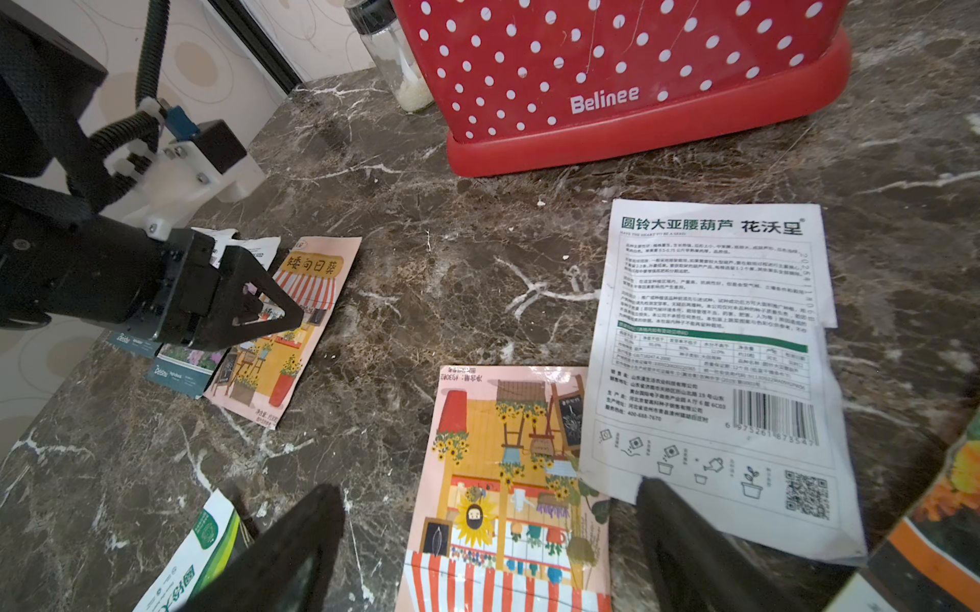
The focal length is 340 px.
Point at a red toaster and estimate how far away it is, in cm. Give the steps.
Location: (559, 81)
Opposite edges: (429, 88), (843, 88)
Size in pixels = 843 - 429 = 414 px
Physical size: about 26.0 cm
Distance = focal length * physical size / size in pixels = 340 * 26.0 / 414 = 21.4 cm
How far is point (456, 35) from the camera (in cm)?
21.4
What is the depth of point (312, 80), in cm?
65.6
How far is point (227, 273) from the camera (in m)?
0.225
